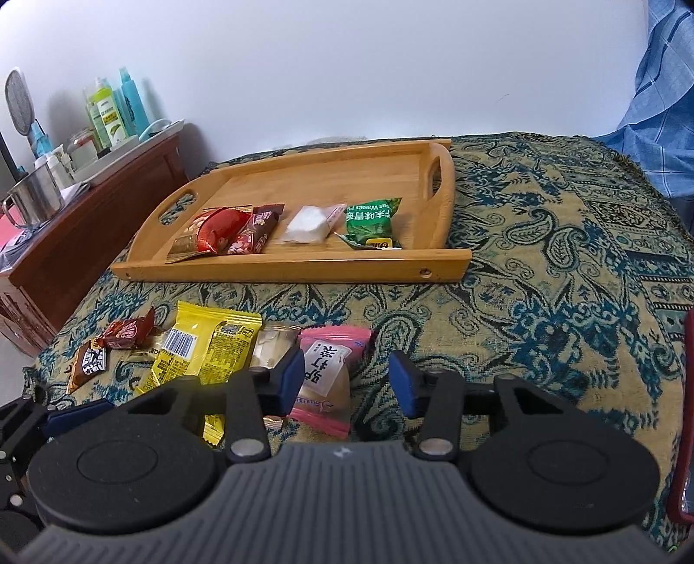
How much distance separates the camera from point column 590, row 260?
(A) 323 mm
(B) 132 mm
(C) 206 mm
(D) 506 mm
(C) 206 mm
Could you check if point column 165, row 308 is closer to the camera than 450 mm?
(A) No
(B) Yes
(B) Yes
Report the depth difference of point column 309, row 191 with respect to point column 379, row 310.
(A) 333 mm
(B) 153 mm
(B) 153 mm
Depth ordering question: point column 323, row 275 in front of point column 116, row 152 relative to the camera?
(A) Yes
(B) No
(A) Yes
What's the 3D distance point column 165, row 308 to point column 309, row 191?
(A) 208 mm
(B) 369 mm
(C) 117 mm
(A) 208 mm
